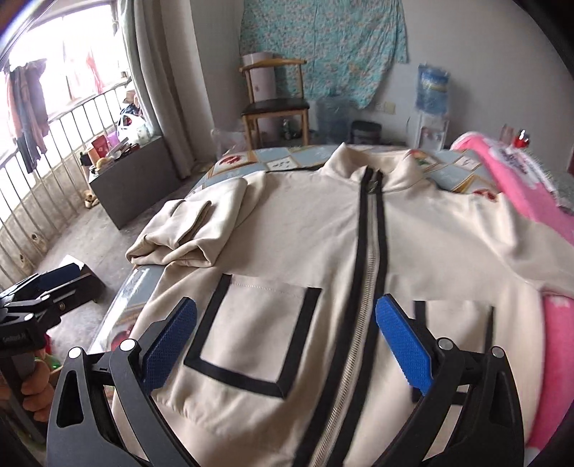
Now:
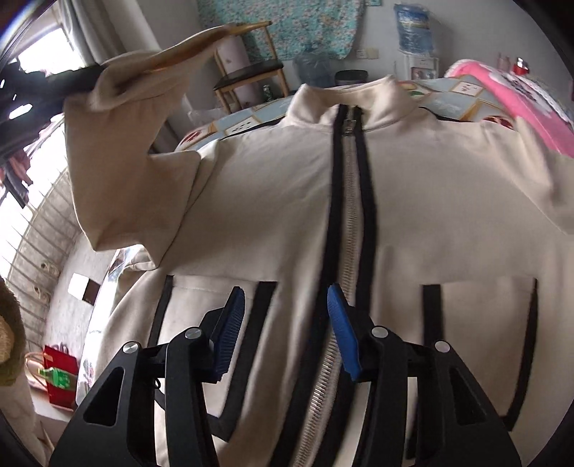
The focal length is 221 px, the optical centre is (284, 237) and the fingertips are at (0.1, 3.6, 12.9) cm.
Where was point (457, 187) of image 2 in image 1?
[443, 242]
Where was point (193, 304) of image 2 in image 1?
[253, 297]
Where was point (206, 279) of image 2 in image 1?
[264, 281]
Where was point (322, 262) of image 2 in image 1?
[352, 279]
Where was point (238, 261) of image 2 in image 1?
[290, 271]
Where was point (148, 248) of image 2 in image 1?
[205, 251]
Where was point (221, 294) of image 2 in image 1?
[278, 292]
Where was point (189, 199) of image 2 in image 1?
[238, 217]
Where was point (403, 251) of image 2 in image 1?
[404, 279]
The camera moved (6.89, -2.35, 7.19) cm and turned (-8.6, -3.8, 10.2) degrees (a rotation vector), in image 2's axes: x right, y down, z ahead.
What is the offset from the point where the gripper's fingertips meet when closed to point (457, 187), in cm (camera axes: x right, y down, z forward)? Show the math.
Same point in image 1: (443, 242)
Lens distortion: too large to triangulate
Depth ≈ 16.6 cm
Right of the camera ≈ 17.2 cm
Down from the camera ≈ -5.0 cm
Offset = (right, down, depth) - fingertips = (17.2, -5.0, 16.6) - (0.1, 3.6, 12.9) = (17.1, -8.6, 3.7) cm
Would closing now pinch that exact spot? no
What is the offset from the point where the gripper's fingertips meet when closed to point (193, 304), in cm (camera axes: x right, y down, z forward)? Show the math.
Same point in image 1: (253, 297)
Lens distortion: too large to triangulate
Depth ≈ 17.3 cm
Right of the camera ≈ -7.9 cm
Down from the camera ≈ 5.7 cm
Offset = (right, down, depth) - fingertips = (-7.9, 5.7, 17.3) - (0.1, 3.6, 12.9) = (-8.0, 2.1, 4.4) cm
Would closing now pinch that exact spot? no
